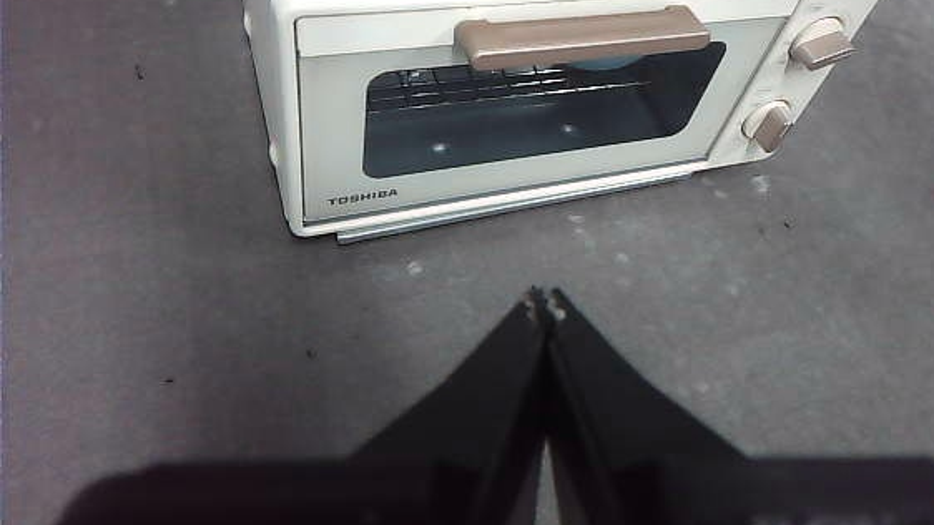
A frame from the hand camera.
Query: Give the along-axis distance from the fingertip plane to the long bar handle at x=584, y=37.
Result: 0.274 m
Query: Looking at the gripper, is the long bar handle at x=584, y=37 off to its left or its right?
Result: Right
